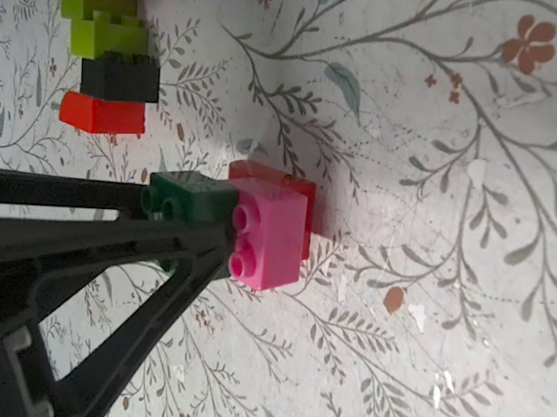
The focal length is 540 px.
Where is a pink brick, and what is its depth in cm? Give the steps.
Location: (271, 209)
Edge pixels: (237, 234), (305, 234)
Apparent span = 305 - 237 = 68 px
True span ~ 2.5 cm
Distance from the camera = focal length * true span / apparent span = 540 * 2.5 / 68 = 19.9 cm
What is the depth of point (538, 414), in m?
0.16
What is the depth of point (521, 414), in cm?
16.8
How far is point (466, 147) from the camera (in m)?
0.18
